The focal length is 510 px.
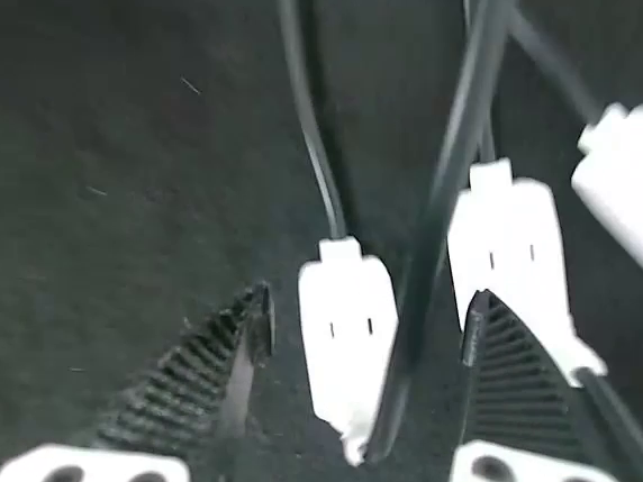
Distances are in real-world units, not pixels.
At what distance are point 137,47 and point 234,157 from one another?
41 mm

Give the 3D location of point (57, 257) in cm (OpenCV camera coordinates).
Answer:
(-8.6, 0.6, 16.8)

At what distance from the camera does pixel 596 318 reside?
0.169 m

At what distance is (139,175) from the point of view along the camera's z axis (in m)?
0.158

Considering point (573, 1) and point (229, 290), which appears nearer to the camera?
point (573, 1)

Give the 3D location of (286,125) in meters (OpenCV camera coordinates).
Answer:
(-0.011, -0.035, 0.153)

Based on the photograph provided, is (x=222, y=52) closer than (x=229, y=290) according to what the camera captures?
Yes

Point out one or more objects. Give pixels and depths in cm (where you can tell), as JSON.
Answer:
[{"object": "black cord", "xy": [459, 138]}, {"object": "white socket", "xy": [347, 329], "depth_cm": 15.9}]

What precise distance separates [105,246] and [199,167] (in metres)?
0.042

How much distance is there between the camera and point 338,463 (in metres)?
0.187

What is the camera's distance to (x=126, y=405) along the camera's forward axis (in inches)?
3.47

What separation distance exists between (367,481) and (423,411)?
3.5 centimetres

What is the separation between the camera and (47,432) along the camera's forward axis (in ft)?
0.614

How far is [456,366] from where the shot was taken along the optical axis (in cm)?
17.5

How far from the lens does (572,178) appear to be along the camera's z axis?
0.508ft

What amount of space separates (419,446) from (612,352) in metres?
0.073

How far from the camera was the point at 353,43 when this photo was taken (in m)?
0.145

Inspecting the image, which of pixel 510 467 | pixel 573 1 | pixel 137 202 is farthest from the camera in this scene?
pixel 137 202
